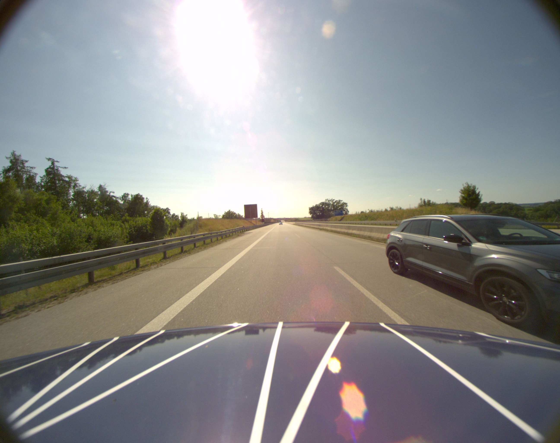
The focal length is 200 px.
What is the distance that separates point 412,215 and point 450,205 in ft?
21.0

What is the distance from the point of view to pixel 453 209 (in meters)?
31.9

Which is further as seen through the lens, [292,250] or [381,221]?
[381,221]

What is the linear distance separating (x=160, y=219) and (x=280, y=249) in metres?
20.9

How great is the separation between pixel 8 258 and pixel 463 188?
6206 centimetres

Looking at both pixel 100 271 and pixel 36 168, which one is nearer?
pixel 100 271

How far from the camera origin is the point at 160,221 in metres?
25.4

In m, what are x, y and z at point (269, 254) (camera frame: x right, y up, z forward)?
(-0.60, -1.56, 10.16)

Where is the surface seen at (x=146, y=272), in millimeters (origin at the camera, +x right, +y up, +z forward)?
(-4927, -1767, 7195)

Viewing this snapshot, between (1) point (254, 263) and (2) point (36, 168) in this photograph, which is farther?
(2) point (36, 168)

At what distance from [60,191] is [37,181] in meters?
17.8

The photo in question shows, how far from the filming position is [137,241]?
40324mm

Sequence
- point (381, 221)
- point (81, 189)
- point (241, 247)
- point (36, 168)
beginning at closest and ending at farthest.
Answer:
1. point (241, 247)
2. point (381, 221)
3. point (36, 168)
4. point (81, 189)

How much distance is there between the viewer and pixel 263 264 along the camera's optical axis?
765 cm

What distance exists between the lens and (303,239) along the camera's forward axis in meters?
17.0

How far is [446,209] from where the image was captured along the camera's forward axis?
31661 mm

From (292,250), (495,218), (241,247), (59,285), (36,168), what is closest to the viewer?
(59,285)

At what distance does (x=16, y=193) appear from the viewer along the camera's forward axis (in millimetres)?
40062

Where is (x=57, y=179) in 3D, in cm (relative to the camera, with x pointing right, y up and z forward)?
(-7613, 1483, 6682)

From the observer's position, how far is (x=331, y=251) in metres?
10.6

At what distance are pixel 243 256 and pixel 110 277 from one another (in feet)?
16.1

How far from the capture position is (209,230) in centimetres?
2889

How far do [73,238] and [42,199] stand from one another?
34.4 metres
